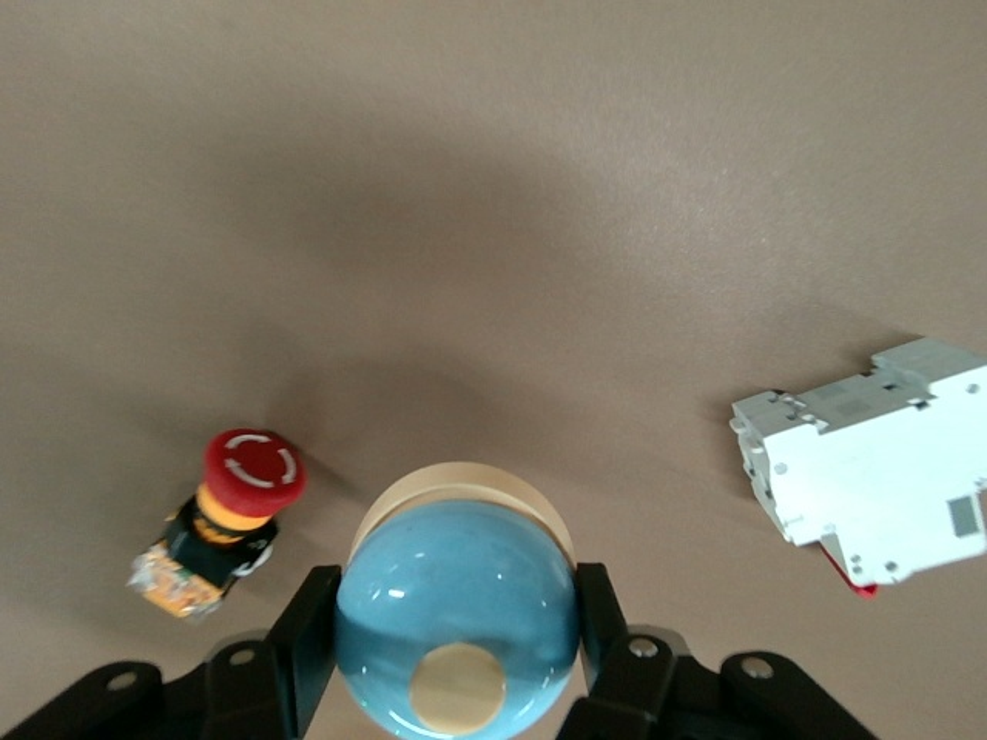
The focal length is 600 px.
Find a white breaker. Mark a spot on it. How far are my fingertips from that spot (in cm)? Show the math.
Where the fingertips would meet: at (457, 589), depth ≈ 16.4 cm
White breaker: at (872, 463), depth ≈ 19.1 cm
Forward = object depth − fingertip depth = 19.1 − 16.4 = 2.7 cm
Right of the fingertips ≈ 13.2 cm
Down from the fingertips ≈ -3.0 cm
Straight-line distance = √(forward² + right² + down²) = √(2.7² + 13.2² + (-3.0)²) = 13.8 cm
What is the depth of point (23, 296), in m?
0.231
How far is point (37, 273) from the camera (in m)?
0.228
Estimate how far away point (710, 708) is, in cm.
10.2
